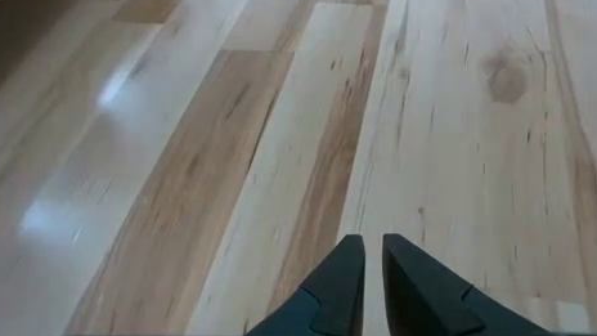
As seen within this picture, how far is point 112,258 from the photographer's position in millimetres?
168

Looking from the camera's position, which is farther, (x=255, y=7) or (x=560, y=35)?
(x=255, y=7)

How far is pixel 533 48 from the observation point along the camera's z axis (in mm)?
207

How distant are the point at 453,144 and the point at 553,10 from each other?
11.9 centimetres

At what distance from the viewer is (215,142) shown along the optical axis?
198 millimetres

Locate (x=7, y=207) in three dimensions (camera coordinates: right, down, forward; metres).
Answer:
(-0.126, 0.018, 0.192)

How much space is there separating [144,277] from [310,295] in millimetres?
110

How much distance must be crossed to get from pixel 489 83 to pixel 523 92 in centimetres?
1.6

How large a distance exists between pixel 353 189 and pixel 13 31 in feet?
0.806

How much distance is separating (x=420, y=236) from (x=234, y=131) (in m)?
0.099

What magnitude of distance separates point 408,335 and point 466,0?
0.222m

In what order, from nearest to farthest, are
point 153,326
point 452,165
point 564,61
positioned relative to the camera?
point 153,326 < point 452,165 < point 564,61

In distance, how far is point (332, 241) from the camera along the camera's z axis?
6.21 inches

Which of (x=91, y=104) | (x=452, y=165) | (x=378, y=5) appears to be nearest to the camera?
(x=452, y=165)

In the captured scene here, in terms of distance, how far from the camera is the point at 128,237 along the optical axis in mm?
173

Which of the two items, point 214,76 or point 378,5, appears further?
point 378,5

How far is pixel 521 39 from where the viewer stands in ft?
0.696

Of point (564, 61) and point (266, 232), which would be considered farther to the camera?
point (564, 61)

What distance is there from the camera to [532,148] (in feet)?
0.556

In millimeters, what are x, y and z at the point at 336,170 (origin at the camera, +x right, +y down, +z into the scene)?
(17, 1, 178)

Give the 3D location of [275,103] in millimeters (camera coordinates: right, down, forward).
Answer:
(-11, -31, 208)

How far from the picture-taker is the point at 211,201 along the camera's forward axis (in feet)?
0.582

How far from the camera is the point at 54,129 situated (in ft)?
0.717
